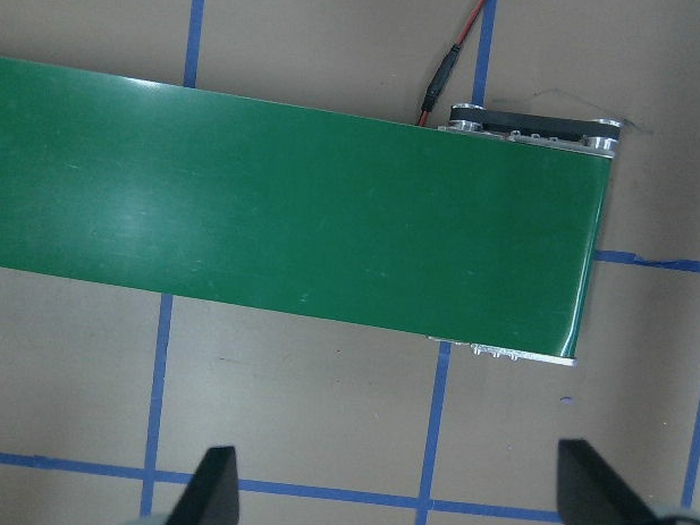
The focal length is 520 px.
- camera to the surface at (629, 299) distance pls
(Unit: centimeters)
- 45.7 centimeters
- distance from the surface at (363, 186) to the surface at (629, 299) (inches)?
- 10.3 inches
